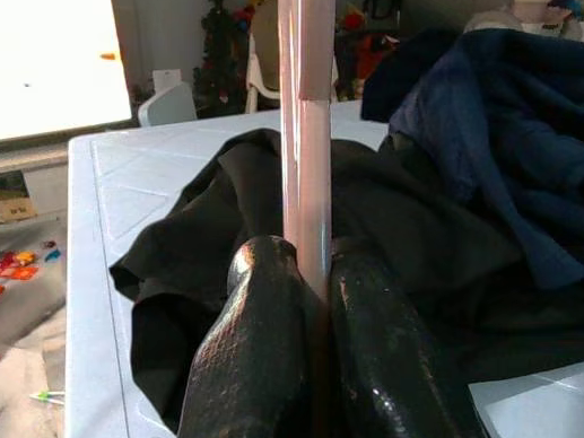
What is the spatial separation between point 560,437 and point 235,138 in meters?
0.277

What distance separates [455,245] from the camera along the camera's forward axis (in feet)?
0.772

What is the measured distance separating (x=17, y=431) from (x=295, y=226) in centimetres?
120.1

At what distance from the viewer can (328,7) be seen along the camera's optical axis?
85 mm

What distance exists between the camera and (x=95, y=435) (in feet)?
0.665

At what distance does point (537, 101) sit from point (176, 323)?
9.85 inches

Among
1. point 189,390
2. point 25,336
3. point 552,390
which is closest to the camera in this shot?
point 189,390

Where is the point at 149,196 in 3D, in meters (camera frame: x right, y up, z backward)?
(-0.143, 0.022, -0.460)

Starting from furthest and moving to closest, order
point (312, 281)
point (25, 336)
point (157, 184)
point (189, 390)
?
point (25, 336) → point (157, 184) → point (312, 281) → point (189, 390)

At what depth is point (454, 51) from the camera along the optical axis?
284mm

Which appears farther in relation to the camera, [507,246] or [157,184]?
[157,184]

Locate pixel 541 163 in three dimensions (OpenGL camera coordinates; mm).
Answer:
(144, 32, -271)

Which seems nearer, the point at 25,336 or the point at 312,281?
the point at 312,281

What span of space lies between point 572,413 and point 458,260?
8.6 cm

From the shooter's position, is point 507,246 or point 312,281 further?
point 507,246

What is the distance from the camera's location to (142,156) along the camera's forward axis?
0.590m

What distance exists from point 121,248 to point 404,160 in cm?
22.4

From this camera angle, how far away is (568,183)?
0.866ft

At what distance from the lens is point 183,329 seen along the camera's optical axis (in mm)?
223

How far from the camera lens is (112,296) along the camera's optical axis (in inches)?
11.72

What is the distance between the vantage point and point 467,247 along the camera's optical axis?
23.5cm

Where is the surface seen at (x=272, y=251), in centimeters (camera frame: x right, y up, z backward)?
(-0.3, -0.6, -8.2)

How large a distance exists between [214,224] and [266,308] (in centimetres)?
21.7
